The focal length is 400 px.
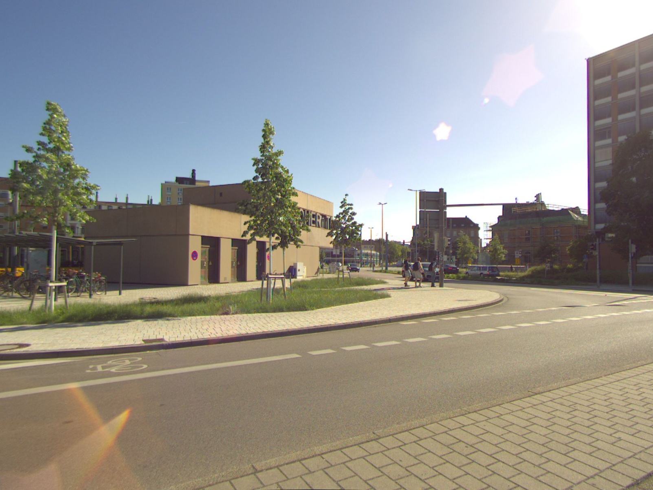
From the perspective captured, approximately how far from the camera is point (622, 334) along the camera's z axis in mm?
7795

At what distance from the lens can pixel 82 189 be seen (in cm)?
1190

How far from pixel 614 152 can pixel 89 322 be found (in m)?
54.6

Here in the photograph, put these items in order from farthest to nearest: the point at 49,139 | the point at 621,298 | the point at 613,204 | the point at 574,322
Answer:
the point at 613,204
the point at 621,298
the point at 49,139
the point at 574,322

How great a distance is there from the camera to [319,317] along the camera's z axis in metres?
9.84

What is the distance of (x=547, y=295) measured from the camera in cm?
1719

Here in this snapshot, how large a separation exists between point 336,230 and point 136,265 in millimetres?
12754

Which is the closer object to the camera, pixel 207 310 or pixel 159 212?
pixel 207 310

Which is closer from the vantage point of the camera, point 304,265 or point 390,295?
point 390,295

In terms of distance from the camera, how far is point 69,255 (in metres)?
29.6

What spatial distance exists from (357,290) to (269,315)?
7579 millimetres

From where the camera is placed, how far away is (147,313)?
10784 mm

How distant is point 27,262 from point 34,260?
396mm

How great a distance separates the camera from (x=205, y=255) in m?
24.9

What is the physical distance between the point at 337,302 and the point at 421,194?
15041 mm

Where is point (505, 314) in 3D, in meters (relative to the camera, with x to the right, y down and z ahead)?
(4.77, 1.79, 10.82)

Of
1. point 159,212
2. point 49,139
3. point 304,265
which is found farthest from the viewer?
point 304,265

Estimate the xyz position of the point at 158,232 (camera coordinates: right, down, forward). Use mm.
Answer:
(-10106, -695, 23898)

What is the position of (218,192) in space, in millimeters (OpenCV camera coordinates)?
(-9038, -4184, 33469)

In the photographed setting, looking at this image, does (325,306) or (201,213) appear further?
(201,213)

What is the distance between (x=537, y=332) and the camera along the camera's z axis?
814 centimetres

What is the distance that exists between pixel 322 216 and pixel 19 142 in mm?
32308

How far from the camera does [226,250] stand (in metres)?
26.3
